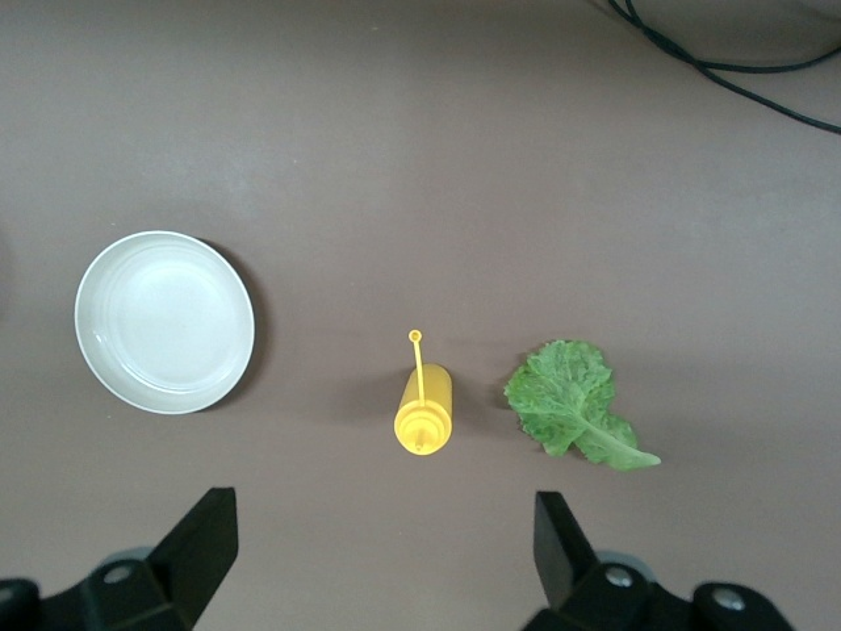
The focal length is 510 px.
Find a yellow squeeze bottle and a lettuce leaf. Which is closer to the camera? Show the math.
Yellow squeeze bottle: at (425, 414), depth ≈ 41.2 cm
Lettuce leaf: at (561, 391), depth ≈ 53.5 cm
Depths: 41.2 < 53.5
Closer: yellow squeeze bottle
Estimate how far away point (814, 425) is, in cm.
54.1
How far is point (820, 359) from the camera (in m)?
0.53
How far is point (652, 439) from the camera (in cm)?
55.4
